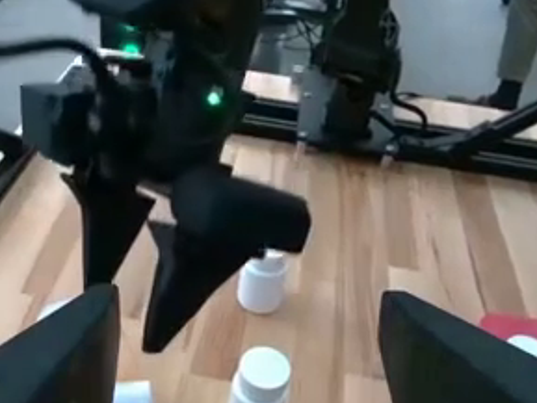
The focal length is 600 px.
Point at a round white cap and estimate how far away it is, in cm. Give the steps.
Pixel: (264, 368)
Opposite edges: (263, 348), (263, 402)
Size in pixels = 402 - 348 = 54 px
True size ≈ 3.7 cm
Depth = focal length · true size / size in pixels = 600 · 3.7 / 54 = 41.1 cm
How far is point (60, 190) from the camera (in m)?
0.662
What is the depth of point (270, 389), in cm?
40.4
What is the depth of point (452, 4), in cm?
350.2
